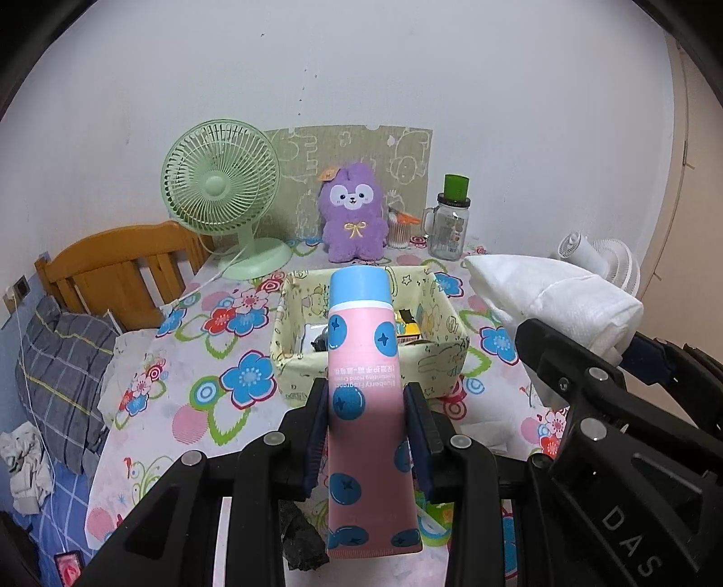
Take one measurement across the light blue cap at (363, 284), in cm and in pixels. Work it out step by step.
True size ≈ 2.6 cm
Edges: (330, 287), (389, 283)
Size in pixels = √((389 − 330)² + (287 − 283)²) = 59 px
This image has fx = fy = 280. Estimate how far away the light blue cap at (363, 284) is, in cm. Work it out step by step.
Depth = focal length × true size ÷ size in pixels = 280 × 2.6 ÷ 59 = 12.3 cm
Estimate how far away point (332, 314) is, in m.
0.116
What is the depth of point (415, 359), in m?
0.261
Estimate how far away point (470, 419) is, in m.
0.297
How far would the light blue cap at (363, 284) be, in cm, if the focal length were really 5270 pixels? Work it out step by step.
Depth = focal length × true size ÷ size in pixels = 5270 × 2.6 ÷ 59 = 232.2 cm
